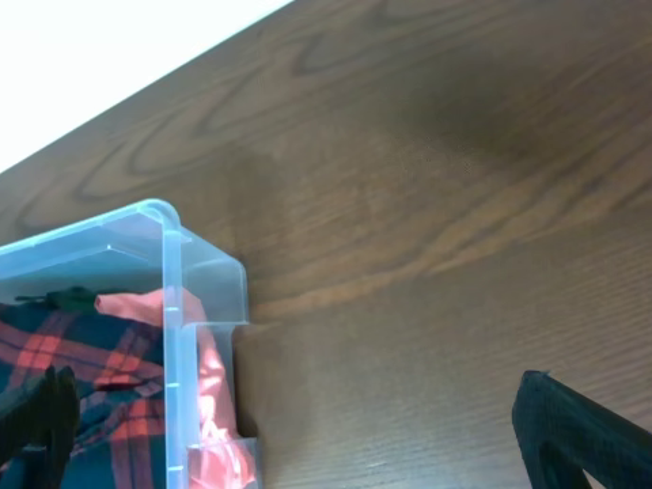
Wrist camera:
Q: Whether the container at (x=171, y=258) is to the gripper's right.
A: No.
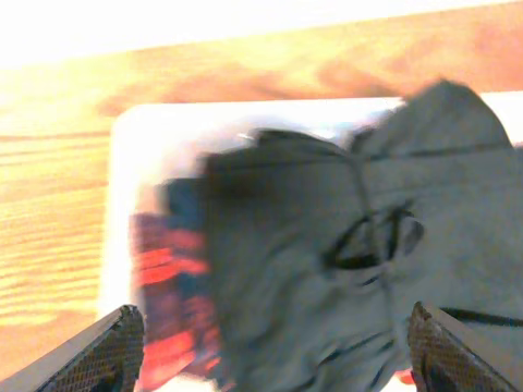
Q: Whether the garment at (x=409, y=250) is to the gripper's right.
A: Yes.
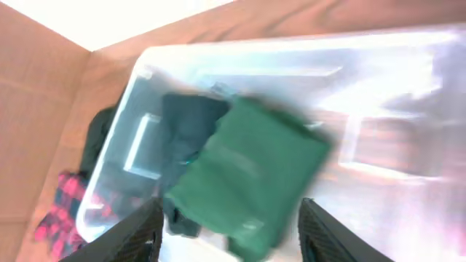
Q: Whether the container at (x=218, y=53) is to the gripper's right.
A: No.
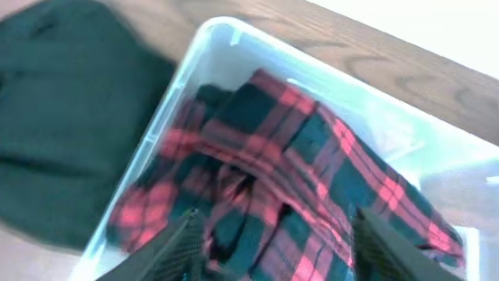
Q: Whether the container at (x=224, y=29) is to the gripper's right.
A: No.
